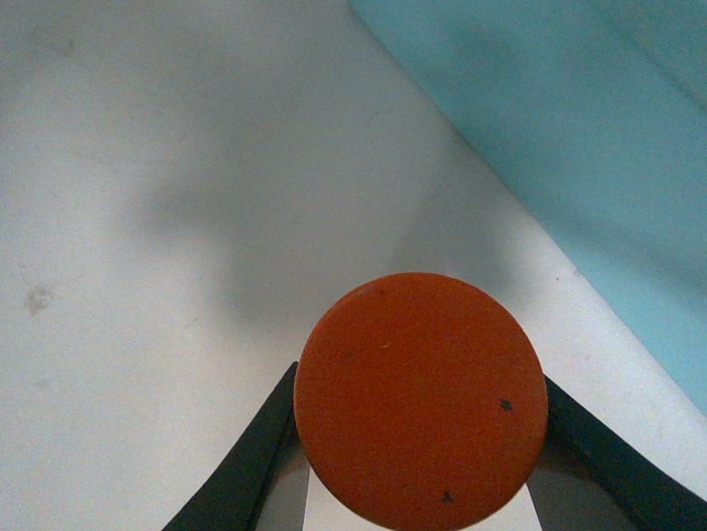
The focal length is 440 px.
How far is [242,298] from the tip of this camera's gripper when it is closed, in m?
0.085

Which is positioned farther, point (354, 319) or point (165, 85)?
point (165, 85)

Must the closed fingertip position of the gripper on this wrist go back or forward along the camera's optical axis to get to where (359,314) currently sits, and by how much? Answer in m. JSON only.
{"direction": "back", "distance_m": 0.022}

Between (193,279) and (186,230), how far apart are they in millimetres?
20

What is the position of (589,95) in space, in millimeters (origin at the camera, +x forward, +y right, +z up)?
(109, 59, 44)

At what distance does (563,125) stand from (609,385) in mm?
102

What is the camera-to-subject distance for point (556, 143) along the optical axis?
0.439 ft

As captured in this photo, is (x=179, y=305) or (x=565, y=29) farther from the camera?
(x=179, y=305)

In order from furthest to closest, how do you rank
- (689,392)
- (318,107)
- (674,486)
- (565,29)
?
(318,107) → (689,392) → (565,29) → (674,486)

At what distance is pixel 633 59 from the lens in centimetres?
9.2

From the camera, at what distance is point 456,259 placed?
17.9 cm

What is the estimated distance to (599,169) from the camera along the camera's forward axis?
0.125 metres

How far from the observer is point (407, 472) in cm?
7.1

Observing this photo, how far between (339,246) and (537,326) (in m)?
0.084

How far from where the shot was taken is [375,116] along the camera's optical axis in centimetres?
19.1

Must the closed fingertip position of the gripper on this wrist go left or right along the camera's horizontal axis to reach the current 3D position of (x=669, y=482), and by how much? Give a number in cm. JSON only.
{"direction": "right", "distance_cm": 3.8}

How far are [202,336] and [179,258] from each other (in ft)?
0.106

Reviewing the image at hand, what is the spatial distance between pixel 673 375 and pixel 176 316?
0.184m

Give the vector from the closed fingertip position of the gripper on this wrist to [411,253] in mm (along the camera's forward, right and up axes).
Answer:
(78, 15, 29)

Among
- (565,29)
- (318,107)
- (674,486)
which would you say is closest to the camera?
(674,486)

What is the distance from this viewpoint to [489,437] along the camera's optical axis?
72 mm

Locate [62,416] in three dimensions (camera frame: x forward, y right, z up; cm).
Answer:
(15.5, -10.4, -5.2)

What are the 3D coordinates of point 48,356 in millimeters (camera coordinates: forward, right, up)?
(160, -113, -32)

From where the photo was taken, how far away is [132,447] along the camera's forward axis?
0.503 feet

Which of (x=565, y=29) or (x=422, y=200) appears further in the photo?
(x=422, y=200)

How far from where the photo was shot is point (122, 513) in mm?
148

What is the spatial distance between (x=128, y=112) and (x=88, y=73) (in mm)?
27
